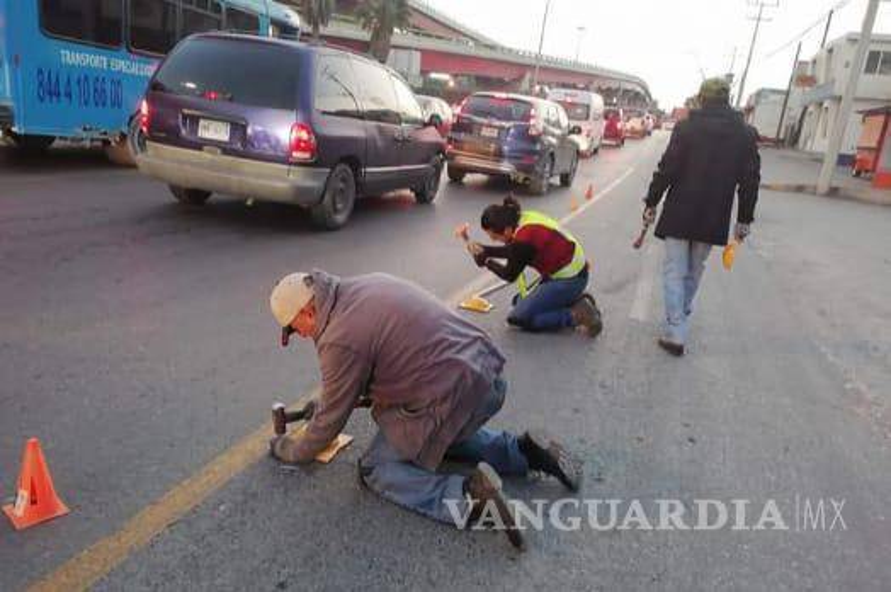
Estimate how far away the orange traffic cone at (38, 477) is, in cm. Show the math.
Opposite edges: (28, 438), (61, 516)
Physical span ≈ 30.1 cm
Apparent span = √((61 - 28)² + (516 - 438)²) = 85 px
Focal length ≈ 700 px
Distance from the camera = focal length × physical span / apparent span = 700 × 30.1 / 85 = 247.9 cm
